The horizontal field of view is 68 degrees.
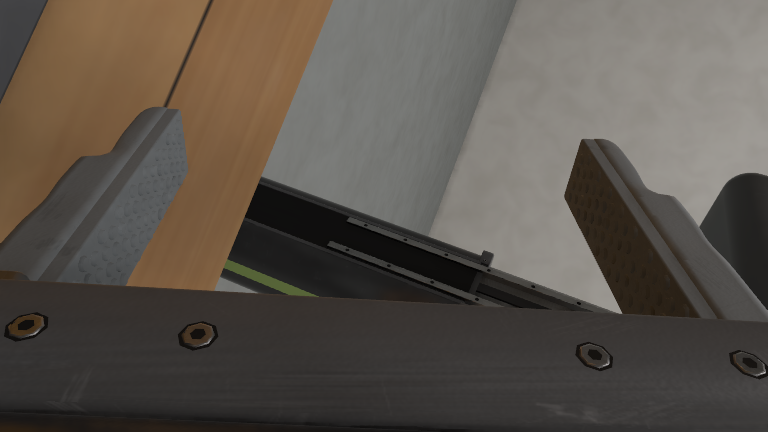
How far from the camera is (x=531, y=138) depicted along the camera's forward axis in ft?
20.68

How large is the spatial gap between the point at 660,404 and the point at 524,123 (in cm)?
655.0

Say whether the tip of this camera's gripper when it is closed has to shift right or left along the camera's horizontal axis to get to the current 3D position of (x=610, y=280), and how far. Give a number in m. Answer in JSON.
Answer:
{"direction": "right", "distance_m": 0.055}

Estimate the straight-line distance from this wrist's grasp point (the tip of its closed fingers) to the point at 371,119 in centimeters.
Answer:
294.6

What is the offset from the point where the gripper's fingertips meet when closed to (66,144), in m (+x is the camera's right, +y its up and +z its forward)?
(-0.117, 0.009, 0.047)

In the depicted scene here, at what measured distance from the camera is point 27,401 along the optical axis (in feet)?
0.20

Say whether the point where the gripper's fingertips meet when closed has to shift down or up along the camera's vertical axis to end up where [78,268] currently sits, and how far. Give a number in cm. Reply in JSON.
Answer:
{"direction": "down", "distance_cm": 2.7}

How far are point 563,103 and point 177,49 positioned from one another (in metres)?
6.51

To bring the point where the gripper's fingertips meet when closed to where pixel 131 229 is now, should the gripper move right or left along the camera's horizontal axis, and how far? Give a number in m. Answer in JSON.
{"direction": "left", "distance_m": 0.054}

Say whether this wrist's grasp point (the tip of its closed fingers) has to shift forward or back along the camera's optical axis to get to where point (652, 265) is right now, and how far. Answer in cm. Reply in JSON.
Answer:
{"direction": "back", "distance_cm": 4.5}

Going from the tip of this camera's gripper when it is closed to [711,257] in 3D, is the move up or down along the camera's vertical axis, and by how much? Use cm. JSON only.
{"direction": "down", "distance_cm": 2.6}

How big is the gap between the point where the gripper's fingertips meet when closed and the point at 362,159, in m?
3.01

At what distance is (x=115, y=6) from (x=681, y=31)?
7130 millimetres

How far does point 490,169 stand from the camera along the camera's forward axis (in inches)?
249.17

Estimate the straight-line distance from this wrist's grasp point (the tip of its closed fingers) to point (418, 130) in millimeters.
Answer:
4071

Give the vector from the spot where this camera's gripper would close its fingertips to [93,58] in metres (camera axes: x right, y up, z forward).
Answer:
(-0.106, 0.040, 0.045)

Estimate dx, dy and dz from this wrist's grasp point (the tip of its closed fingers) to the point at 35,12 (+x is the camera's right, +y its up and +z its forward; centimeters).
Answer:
(-10.5, 4.4, 0.9)

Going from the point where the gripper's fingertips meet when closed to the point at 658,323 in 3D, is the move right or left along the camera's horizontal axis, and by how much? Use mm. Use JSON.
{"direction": "right", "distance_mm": 39}

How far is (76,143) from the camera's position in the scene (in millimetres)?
214

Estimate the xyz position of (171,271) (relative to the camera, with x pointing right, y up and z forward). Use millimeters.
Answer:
(-114, -30, 304)
